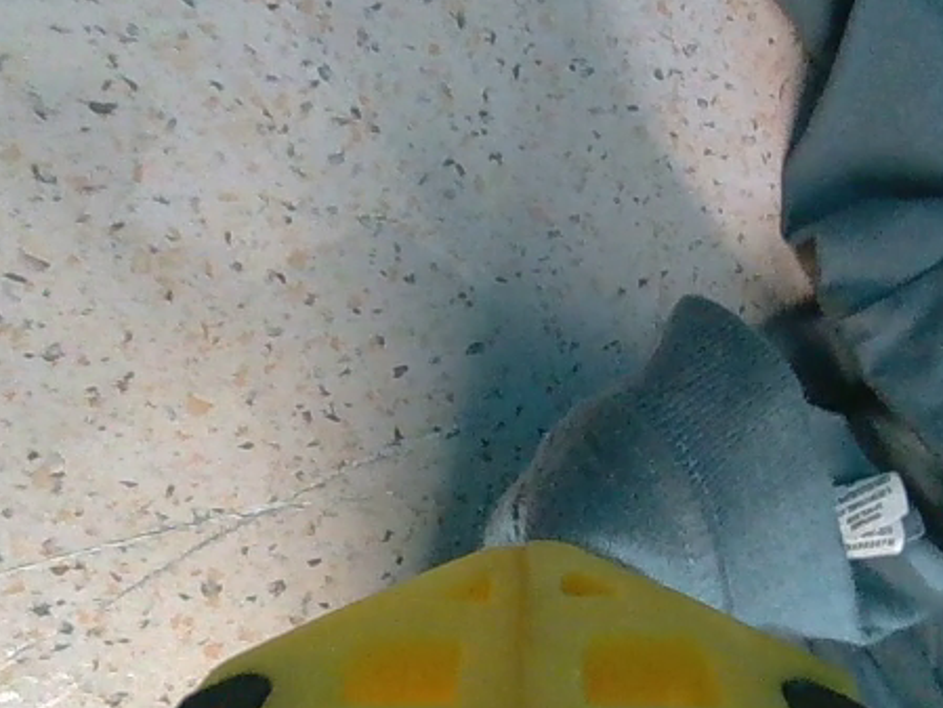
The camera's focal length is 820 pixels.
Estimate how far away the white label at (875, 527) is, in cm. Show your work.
Actual span: about 1.7 cm
Edge pixels: (867, 480), (881, 554)
Apparent span = sqrt((881 - 867)^2 + (554 - 480)^2) = 75 px
Distance = focal length * actual span / apparent span = 820 * 1.7 / 75 = 18.6 cm
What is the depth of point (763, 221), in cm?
22.8
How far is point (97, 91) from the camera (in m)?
0.146
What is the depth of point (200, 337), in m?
0.161
